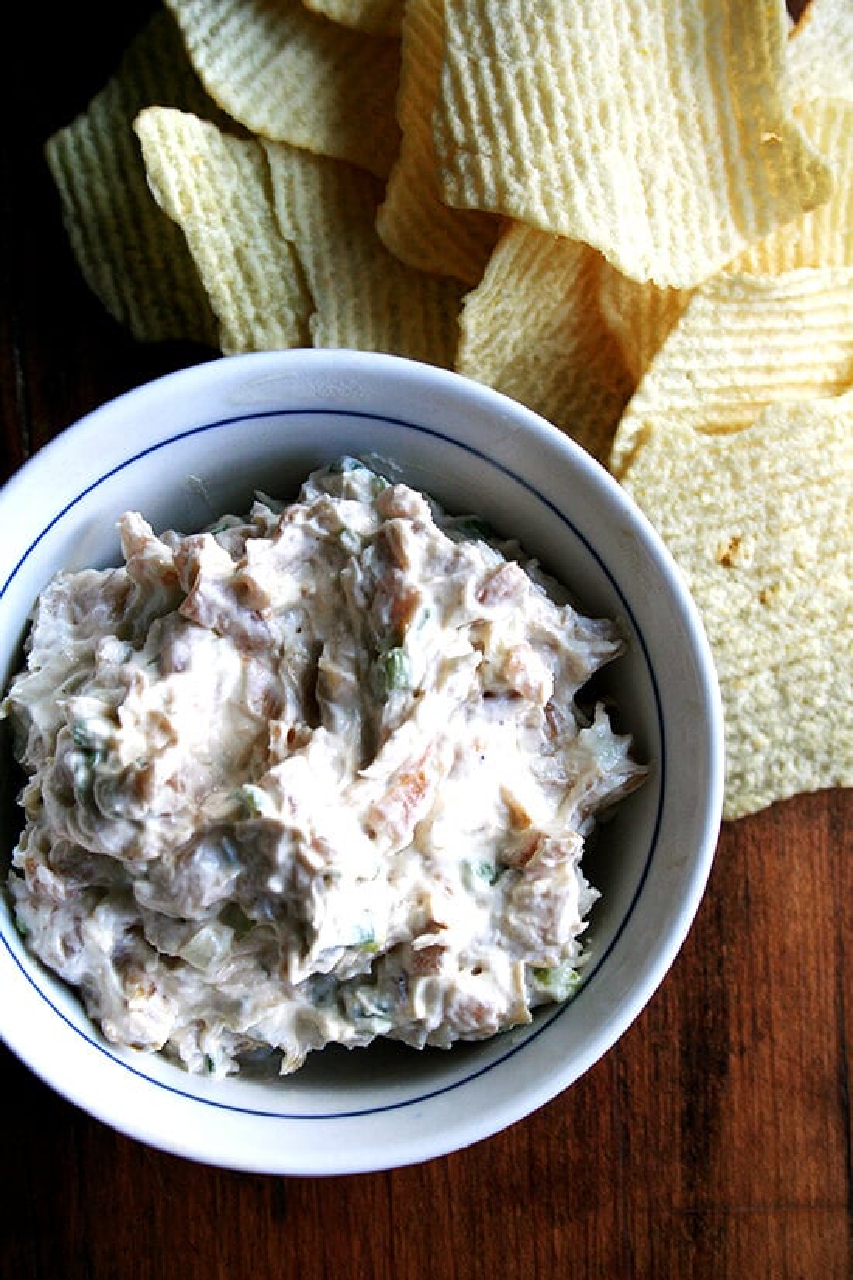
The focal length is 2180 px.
- Give the depth of the potato chip near (126, 202) relative to the camera.
- 31.9 cm
